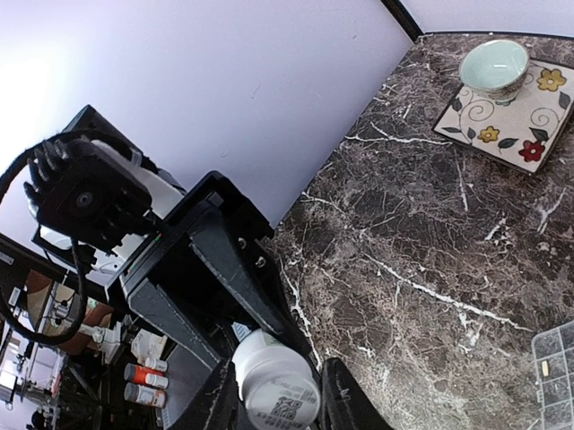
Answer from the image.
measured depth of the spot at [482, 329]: 11.1 in
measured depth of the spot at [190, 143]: 24.1 in
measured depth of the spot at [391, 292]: 15.9 in
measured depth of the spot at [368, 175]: 22.0 in
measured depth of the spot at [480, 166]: 14.8 in
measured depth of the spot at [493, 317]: 10.9 in
